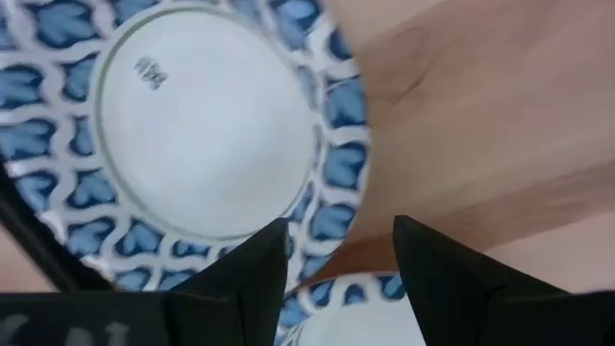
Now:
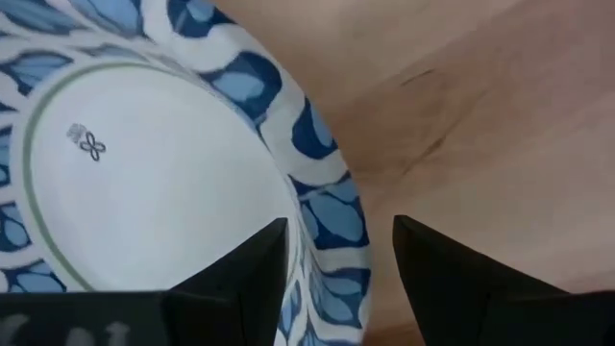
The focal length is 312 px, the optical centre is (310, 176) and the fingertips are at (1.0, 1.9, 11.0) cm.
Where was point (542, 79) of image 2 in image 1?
[490, 37]
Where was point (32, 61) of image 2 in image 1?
[131, 0]
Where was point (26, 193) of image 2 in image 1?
[95, 112]
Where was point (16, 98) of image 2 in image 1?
[109, 28]
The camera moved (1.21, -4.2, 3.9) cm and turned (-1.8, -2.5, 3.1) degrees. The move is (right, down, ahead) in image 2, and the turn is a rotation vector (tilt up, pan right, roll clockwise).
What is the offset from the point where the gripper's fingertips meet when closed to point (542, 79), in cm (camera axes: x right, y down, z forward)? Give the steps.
Match in image 1: (490, 37)
Lens distortion: small
Corrected for the turn = (490, 37) rotated by (1.8, 2.5, -3.1) degrees = (503, 11)
Disparity in y = 11 - 79 = -68 px
Pixels from centre = 11 - 176 = -165 px
Depth = (focal length × move down - pixels from centre × move ahead) / disparity = (312 × (-4.2) - (-165) × 3.9) / (-68) = (-1310.4 - (-643.5)) / (-68) = -666.9 / (-68) = 9.8 cm
Right of the camera = (x - centre x) × depth / focal length = (542 - 310) × 9.8 / 312 = 7.3 cm
Down from the camera = (y - centre y) × depth / focal length = (79 - 176) × 9.8 / 312 = -3.0 cm
Offset = (right, down, depth) - fingertips = (7.3, -3.0, 9.8) - (1.0, 1.9, 11.0) = (6.3, -4.9, -1.2) cm
Between the fingers? no
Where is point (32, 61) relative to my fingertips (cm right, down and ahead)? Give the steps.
Match in image 1: (131, 0)
Lens distortion: small
Corrected for the turn = (131, 0) rotated by (1.8, 2.5, -3.1) degrees = (136, 1)
Disparity in x = 136 - 32 = 104 px
Pixels from centre = 136 - 310 = -174 px
Depth = (focal length × move right - pixels from centre × move ahead) / disparity = (312 × 1.21 - (-174) × 3.9) / 104 = (377.52 - (-678.6)) / 104 = 1056.12 / 104 = 10.2 cm
Right of the camera = (x - centre x) × depth / focal length = (32 - 310) × 10.2 / 312 = -9.1 cm
Down from the camera = (y - centre y) × depth / focal length = (61 - 176) × 10.2 / 312 = -3.8 cm
Offset = (right, down, depth) - fingertips = (-9.1, -3.8, 10.2) - (1.0, 1.9, 11.0) = (-10.1, -5.7, -0.8) cm
Between the fingers? no
